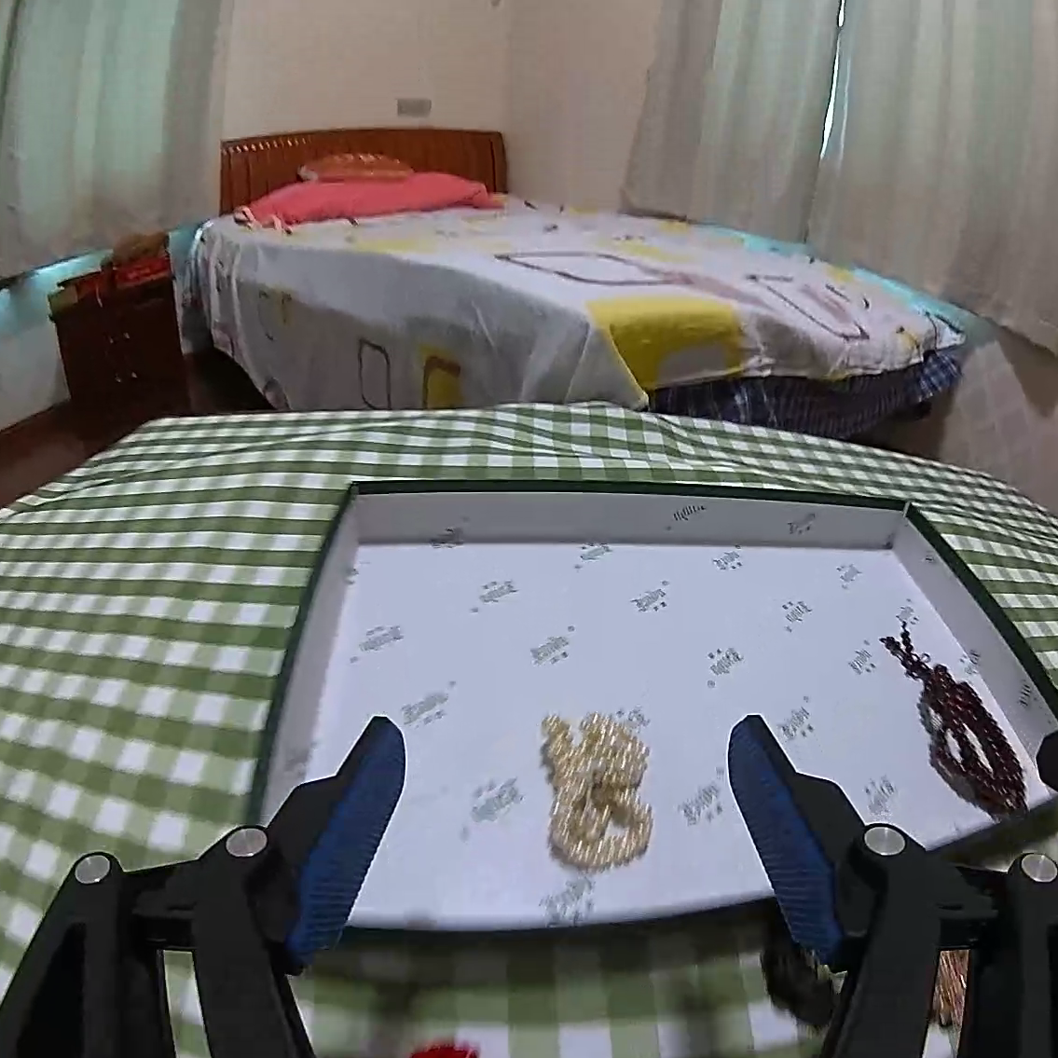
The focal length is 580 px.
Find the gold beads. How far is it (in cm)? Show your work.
Location: (597, 790)
Edges: (552, 794), (640, 790)
Apparent size = √((640 - 552)² + (794 - 790)²) = 88 px
Actual size ≈ 3.0 cm
Distance from the camera = focal length × actual size / apparent size = 580 × 3.0 / 88 = 19.8 cm
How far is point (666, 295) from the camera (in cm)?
57.7
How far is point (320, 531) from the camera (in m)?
0.296
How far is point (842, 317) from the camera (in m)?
0.940
